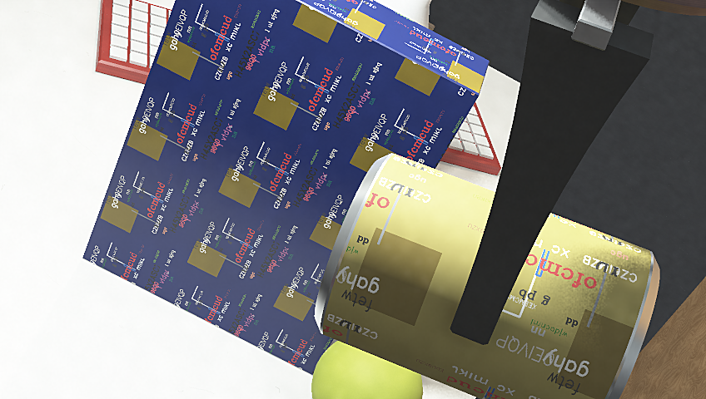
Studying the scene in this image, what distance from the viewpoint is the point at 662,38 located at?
391.1cm

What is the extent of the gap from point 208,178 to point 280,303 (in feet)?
0.364

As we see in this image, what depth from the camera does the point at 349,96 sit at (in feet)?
2.145

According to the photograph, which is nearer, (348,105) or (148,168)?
(348,105)

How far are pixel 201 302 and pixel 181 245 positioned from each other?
51mm

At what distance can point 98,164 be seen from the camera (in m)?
0.868

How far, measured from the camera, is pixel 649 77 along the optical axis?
3.570 metres

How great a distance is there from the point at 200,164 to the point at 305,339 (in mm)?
158

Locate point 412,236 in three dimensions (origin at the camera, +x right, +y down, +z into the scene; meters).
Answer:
(0.021, 0.013, 0.359)

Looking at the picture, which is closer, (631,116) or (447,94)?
(447,94)

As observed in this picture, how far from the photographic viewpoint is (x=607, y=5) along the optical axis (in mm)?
283

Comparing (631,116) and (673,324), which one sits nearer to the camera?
(673,324)

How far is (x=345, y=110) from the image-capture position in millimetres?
660

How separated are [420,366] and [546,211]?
3.46 inches

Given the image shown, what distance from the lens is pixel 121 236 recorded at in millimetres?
759

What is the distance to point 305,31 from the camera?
0.637 m

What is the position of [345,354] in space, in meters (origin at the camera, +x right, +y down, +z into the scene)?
(-0.006, 0.108, 0.724)
